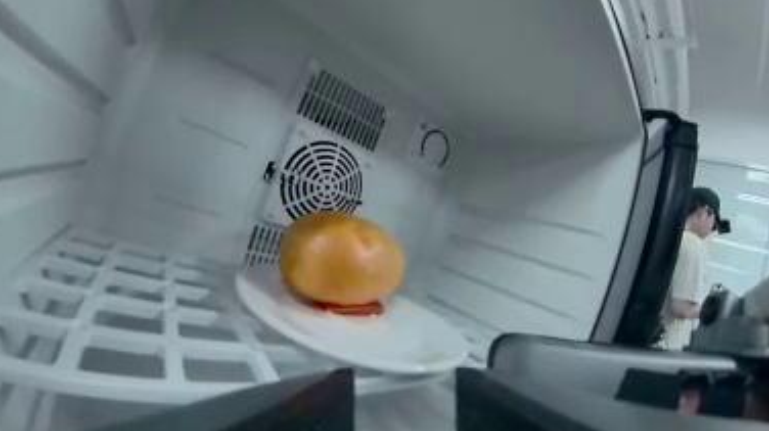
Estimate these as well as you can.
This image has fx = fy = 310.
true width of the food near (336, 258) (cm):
7.6
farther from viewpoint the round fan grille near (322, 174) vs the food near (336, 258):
round fan grille
